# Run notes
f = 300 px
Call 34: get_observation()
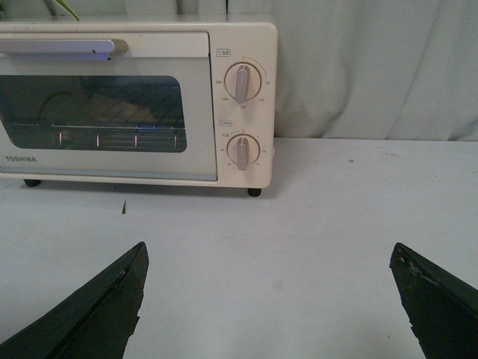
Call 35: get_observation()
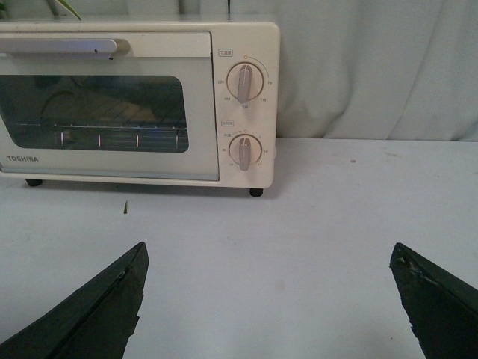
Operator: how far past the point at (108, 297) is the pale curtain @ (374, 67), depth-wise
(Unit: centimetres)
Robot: Around 38.5 centimetres.
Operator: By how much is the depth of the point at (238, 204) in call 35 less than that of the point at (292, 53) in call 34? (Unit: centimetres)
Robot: 8.3 centimetres.
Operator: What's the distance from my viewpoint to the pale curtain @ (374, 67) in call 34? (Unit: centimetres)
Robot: Around 46.1 centimetres.
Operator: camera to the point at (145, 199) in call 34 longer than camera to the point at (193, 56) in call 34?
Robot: Yes.
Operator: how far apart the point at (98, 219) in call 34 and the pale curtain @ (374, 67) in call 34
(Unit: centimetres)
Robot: Around 45.1 centimetres.
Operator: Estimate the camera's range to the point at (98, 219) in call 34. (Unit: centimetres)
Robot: Around 34.6 centimetres.
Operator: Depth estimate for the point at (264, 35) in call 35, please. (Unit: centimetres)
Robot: Around 26.4 centimetres.
